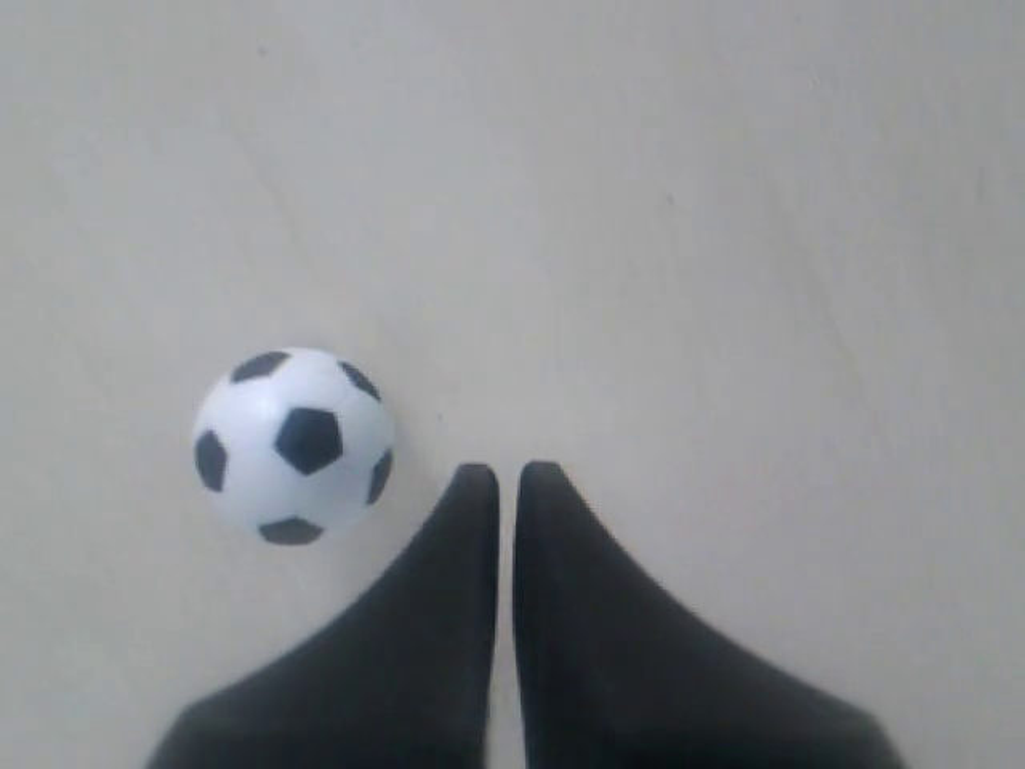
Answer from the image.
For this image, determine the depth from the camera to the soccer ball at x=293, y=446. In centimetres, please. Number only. 12.7
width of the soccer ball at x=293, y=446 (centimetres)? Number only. 3.2
